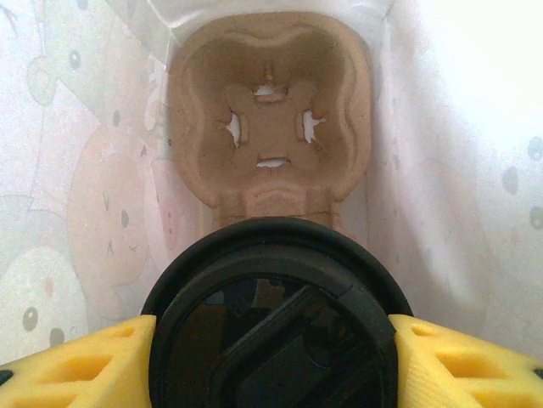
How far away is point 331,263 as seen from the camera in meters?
0.080

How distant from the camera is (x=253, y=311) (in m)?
0.079

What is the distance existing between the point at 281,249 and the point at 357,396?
38 mm

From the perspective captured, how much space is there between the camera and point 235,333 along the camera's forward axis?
0.261 feet

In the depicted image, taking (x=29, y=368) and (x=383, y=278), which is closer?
(x=29, y=368)

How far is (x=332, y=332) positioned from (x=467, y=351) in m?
0.029

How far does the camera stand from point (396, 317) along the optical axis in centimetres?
8.7

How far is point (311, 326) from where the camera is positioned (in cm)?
7.7

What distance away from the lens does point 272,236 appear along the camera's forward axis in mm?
92

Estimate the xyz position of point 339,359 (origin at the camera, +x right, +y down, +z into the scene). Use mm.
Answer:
(16, 35, 76)

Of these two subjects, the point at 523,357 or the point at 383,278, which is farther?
the point at 383,278

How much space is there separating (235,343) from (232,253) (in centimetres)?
2.2

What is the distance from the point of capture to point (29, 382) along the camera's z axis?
61 mm

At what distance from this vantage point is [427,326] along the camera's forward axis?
0.266 feet

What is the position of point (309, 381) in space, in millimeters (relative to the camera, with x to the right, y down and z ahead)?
(9, 40, 77)

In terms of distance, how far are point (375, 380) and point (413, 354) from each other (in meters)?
0.012
